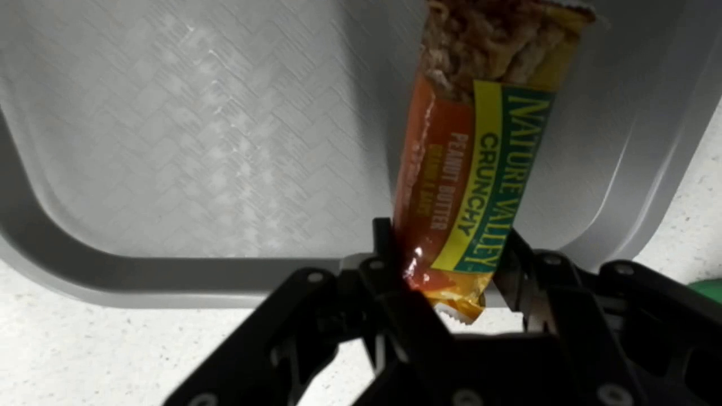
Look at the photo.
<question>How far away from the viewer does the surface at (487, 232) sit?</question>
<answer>13.2 centimetres</answer>
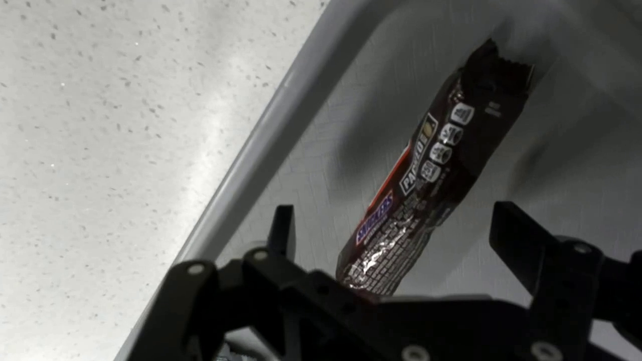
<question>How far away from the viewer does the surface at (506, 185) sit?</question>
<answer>17.8 centimetres</answer>
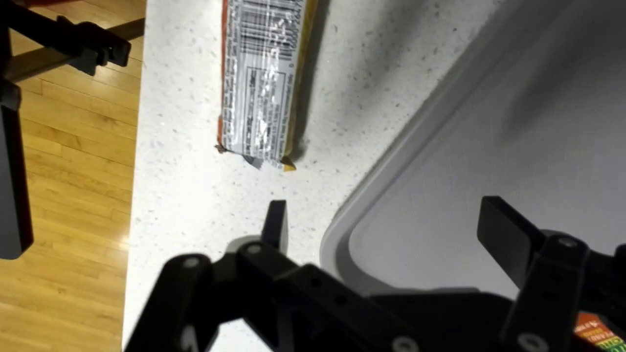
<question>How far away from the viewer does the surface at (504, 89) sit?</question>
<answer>19.4 centimetres</answer>
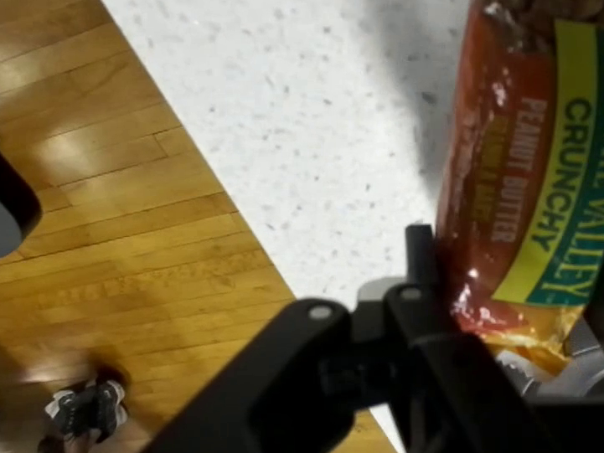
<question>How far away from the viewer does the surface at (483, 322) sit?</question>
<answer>14.0 centimetres</answer>
